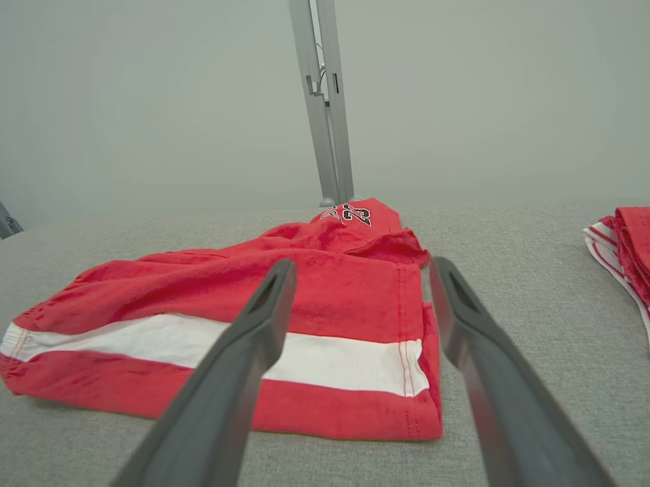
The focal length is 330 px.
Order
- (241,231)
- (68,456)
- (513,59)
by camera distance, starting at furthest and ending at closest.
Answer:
(513,59), (241,231), (68,456)

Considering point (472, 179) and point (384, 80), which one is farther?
point (472, 179)

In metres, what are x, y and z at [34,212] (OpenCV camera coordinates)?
(-0.863, -0.092, 1.026)

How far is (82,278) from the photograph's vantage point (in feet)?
0.938

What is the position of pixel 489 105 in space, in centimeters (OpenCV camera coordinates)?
(30.9, -25.9, 60.6)

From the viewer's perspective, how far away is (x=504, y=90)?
586 millimetres

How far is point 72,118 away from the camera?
81.7cm

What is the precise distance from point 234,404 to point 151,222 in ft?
1.661

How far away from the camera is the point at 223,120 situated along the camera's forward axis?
2.427 ft

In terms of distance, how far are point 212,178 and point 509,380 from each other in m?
0.842

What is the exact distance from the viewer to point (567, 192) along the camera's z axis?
0.659 meters

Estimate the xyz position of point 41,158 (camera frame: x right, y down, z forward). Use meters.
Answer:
(-0.745, -0.224, 0.907)

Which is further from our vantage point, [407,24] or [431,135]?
[431,135]

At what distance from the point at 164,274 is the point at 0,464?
0.164 meters

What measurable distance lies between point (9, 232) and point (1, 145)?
0.291m

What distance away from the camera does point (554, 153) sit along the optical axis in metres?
0.624

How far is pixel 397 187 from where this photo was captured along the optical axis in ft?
2.424

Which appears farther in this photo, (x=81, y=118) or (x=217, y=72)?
(x=81, y=118)

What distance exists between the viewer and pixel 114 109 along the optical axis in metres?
0.782

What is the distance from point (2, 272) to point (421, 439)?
549mm

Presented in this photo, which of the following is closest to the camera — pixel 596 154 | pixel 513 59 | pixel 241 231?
pixel 241 231

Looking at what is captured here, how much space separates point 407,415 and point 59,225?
625 mm

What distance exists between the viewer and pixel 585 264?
11.51 inches
